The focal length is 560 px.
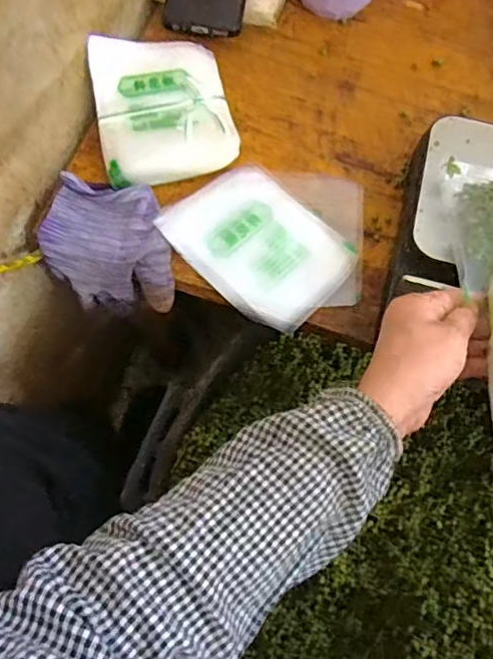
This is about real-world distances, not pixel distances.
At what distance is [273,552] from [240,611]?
1.29 inches

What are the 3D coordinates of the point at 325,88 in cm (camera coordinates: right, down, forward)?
(7.9, -23.9, 56.3)

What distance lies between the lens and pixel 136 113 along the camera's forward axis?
511mm

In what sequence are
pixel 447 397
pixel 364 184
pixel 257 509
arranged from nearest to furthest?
pixel 257 509, pixel 364 184, pixel 447 397

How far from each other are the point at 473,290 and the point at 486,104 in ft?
0.911

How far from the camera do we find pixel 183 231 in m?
0.465

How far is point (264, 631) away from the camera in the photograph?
1.737 ft

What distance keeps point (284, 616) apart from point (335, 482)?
306mm

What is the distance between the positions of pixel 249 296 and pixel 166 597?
0.822 feet

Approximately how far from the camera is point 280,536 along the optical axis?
0.950 ft

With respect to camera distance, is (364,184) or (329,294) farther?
(364,184)

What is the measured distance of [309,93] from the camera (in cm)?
55.9

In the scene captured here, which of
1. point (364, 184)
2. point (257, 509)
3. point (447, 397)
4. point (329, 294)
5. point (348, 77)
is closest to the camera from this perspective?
point (257, 509)

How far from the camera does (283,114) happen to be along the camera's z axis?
542mm

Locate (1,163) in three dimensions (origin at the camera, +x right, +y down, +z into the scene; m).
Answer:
(-0.191, -0.129, 0.445)

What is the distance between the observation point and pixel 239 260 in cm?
46.7

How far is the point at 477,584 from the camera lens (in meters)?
0.486

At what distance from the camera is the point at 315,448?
305 mm

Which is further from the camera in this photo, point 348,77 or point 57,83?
point 348,77

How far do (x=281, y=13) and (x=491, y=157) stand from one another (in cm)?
27.5

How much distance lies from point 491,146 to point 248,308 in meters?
0.243

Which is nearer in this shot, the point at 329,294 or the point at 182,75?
the point at 329,294

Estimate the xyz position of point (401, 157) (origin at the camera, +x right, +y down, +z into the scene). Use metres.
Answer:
(0.144, -0.159, 0.521)
